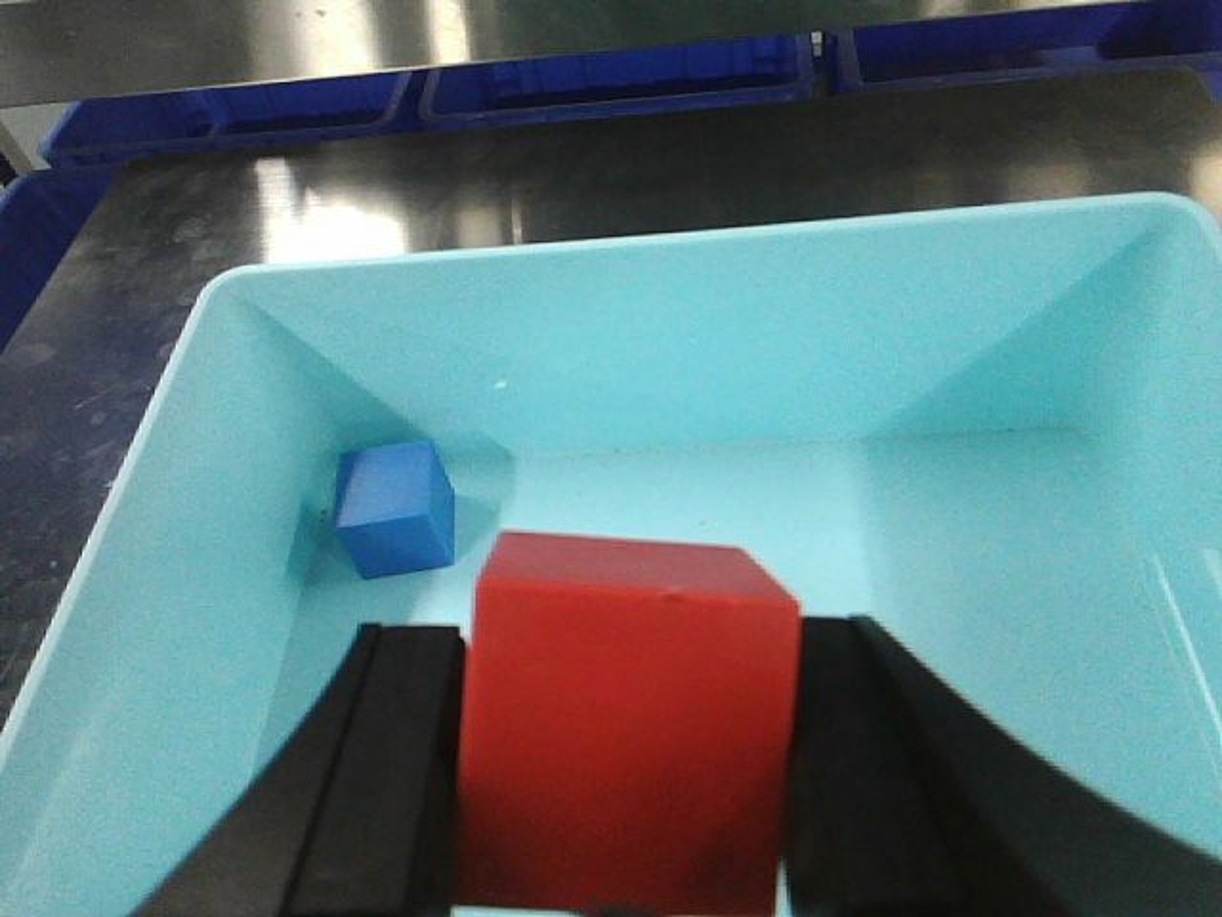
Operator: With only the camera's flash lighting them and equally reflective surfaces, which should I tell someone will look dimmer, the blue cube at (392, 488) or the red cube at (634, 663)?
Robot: the blue cube
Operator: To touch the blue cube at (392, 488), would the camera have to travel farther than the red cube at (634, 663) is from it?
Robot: yes
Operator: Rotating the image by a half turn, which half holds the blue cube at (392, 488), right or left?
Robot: right
